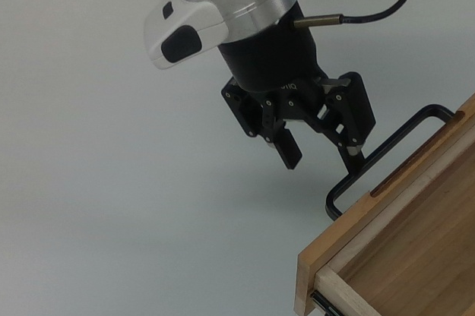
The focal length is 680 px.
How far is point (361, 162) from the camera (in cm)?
62.3
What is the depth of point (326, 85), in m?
0.56
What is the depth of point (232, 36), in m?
0.52
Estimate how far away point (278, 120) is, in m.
0.64
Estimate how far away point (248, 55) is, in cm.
53.6
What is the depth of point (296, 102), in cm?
58.1
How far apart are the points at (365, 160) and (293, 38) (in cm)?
14.2
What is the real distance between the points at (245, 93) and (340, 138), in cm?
10.3
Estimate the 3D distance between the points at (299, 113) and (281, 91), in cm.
2.4
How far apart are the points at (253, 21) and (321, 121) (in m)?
0.12
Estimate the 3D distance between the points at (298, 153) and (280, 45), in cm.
16.5
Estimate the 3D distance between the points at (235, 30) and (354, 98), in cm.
11.5
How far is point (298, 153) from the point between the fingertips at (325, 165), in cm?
3.7
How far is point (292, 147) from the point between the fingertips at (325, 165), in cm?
4.0
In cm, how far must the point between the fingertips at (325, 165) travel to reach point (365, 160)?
5.0
